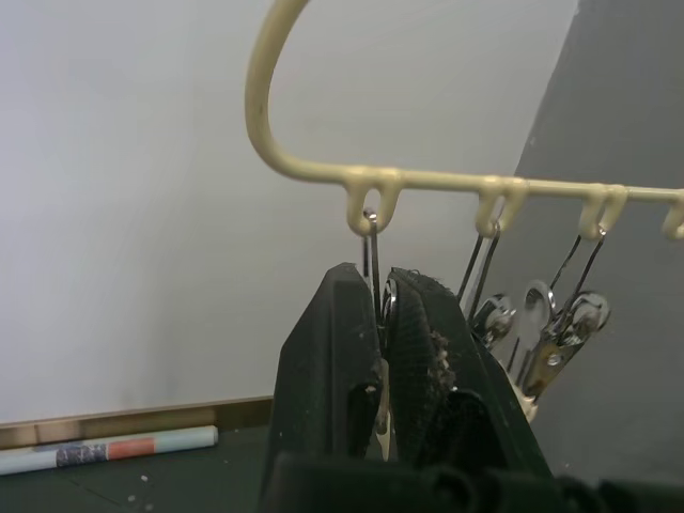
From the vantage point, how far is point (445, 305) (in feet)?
0.253

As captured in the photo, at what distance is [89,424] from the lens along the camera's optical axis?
790mm

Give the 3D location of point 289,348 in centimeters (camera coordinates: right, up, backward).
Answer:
(-0.9, -1.6, -7.4)

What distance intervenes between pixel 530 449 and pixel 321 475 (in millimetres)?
33

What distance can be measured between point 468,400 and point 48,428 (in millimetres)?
946

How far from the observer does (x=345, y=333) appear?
7.1 cm

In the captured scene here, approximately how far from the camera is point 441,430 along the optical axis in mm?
65

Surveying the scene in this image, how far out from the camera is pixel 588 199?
6.27 inches

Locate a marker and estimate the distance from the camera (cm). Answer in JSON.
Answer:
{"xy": [108, 449], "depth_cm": 79.8}

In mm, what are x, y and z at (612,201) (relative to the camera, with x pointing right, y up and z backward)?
(107, 23, -163)

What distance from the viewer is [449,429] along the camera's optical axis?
0.065 metres

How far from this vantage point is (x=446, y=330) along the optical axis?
0.071 meters

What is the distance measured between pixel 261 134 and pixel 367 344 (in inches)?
3.01

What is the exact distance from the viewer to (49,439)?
0.779 m
